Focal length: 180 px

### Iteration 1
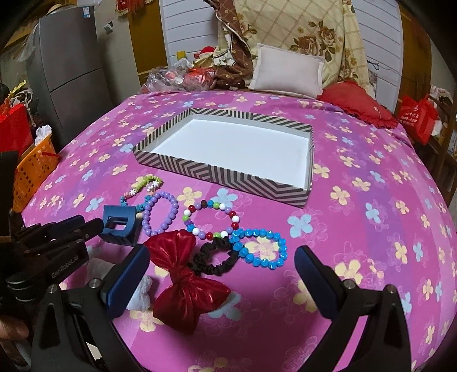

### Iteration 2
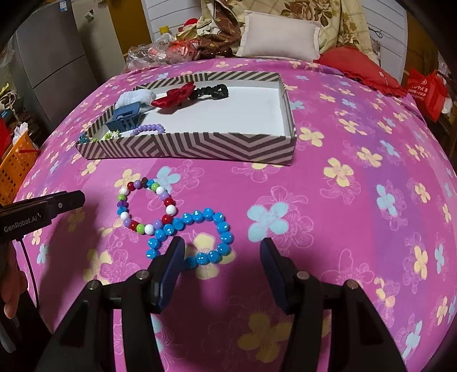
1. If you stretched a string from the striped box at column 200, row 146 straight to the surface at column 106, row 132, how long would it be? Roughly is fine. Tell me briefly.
That's roughly 24cm.
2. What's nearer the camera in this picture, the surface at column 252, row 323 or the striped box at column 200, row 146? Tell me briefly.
the surface at column 252, row 323
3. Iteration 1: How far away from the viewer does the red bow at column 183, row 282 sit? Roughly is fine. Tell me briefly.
Its depth is about 15cm.
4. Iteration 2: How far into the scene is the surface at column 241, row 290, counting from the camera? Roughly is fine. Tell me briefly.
The camera is 11cm from the surface at column 241, row 290.
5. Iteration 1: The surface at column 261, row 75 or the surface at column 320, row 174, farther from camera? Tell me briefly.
The surface at column 261, row 75 is further.
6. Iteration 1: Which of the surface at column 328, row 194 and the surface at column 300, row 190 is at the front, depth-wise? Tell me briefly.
Looks like the surface at column 300, row 190.
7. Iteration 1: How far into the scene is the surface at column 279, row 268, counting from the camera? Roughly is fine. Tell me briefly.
Roughly 18cm.
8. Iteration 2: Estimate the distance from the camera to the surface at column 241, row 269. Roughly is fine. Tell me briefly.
12cm.
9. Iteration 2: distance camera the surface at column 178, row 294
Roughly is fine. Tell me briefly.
12cm.
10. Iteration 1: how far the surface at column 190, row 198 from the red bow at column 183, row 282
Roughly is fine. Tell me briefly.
Approximately 14cm.
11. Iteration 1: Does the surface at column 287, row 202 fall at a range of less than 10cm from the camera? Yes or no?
No
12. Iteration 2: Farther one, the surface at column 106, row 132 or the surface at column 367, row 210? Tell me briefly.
The surface at column 106, row 132 is more distant.
